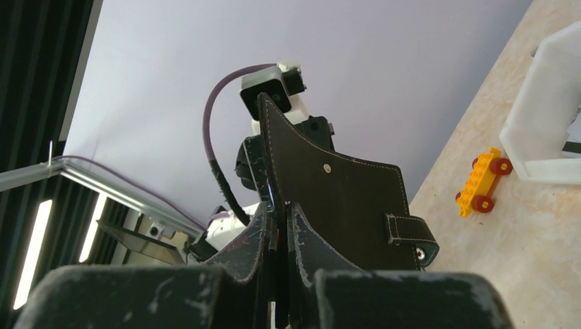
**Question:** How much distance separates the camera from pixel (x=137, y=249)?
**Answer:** Approx. 83.6 cm

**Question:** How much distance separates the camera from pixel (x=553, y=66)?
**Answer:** Approx. 36.8 cm

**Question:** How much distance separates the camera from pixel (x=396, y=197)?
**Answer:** Approx. 22.0 cm

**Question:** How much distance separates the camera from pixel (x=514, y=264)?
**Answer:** Approx. 36.8 cm

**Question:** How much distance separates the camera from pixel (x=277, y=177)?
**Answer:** Approx. 14.2 cm

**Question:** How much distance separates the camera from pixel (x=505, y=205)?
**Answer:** Approx. 42.4 cm

